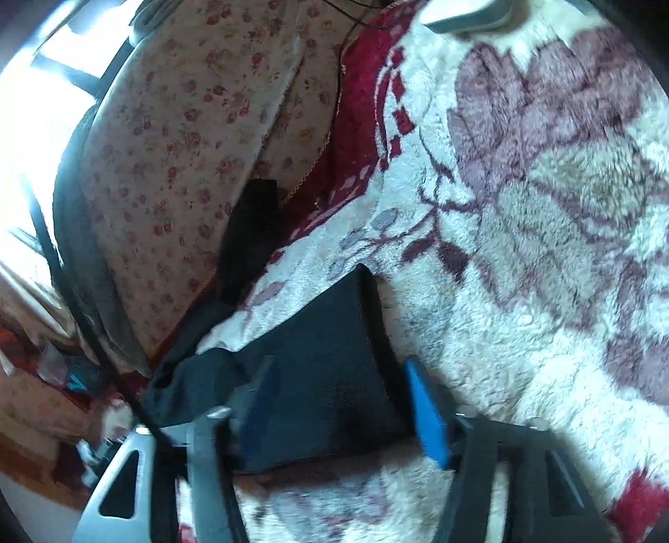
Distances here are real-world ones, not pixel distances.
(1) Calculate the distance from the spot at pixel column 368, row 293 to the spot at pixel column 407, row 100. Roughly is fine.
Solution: I'd say 6 in.
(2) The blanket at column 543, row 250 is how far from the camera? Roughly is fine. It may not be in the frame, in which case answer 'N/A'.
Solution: Around 3 in.
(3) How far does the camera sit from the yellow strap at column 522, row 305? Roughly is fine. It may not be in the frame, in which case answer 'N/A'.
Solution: N/A
